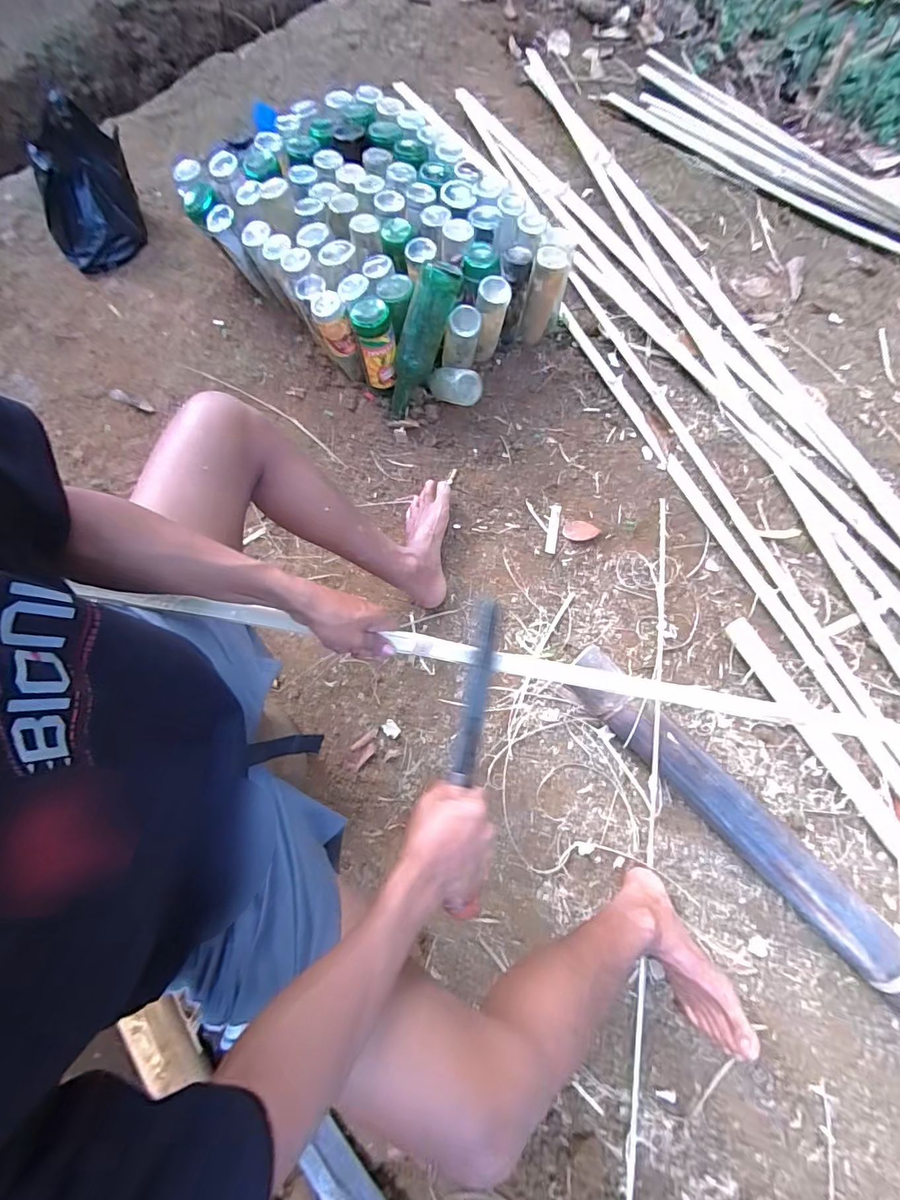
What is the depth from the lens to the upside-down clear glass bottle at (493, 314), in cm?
94.4
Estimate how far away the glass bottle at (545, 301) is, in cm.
96.4
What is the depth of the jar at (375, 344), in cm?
91.3
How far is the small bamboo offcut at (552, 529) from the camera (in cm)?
94.6
